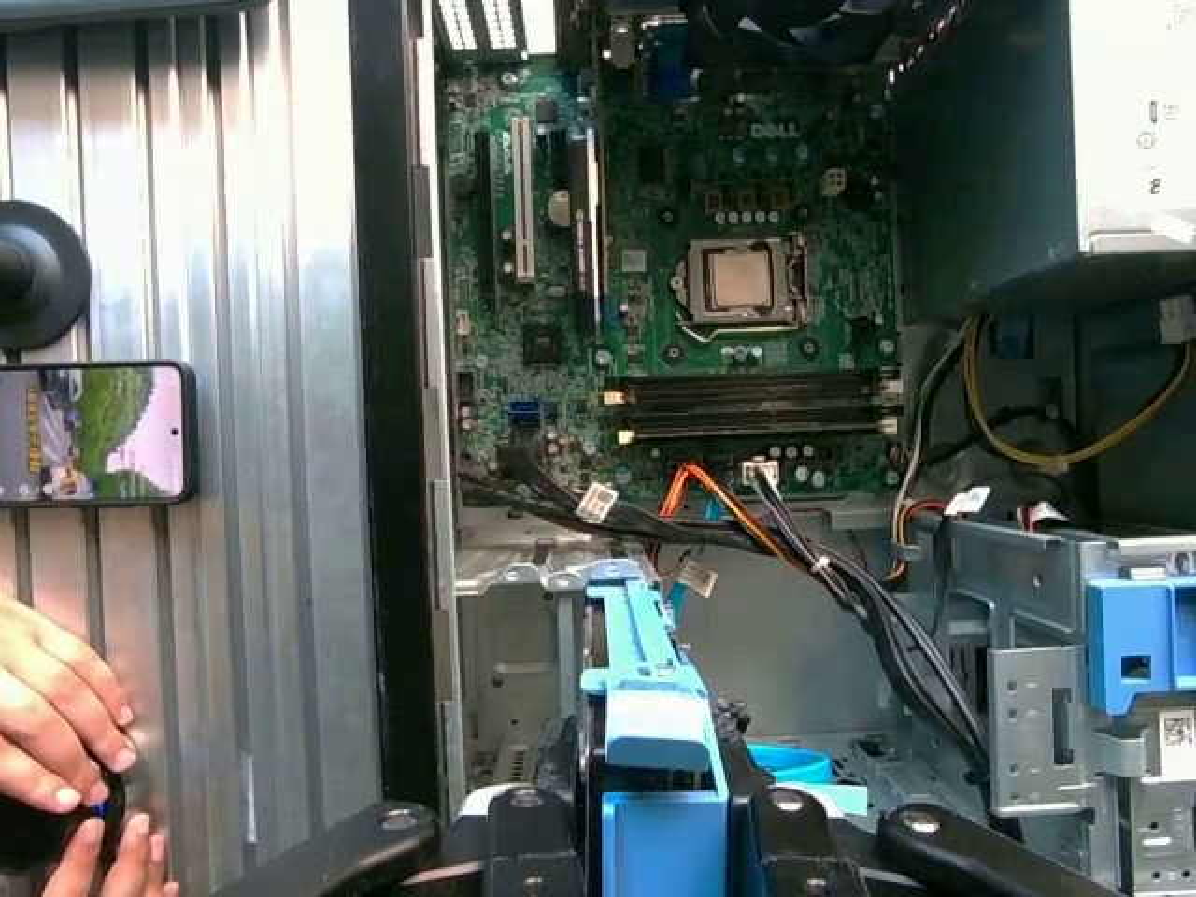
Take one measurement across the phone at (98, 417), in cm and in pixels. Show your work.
Real span: about 7.8 cm
Opposite edges: (98, 361), (98, 503)
Apparent span = 503 - 361 = 142 px
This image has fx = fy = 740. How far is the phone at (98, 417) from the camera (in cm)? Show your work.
Distance = focal length * real span / apparent span = 740 * 7.8 / 142 = 40.6 cm
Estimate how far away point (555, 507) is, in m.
0.346
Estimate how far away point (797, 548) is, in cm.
35.3
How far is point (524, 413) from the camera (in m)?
0.396
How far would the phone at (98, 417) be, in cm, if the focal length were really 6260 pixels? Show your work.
Distance = focal length * real span / apparent span = 6260 * 7.8 / 142 = 343.9 cm
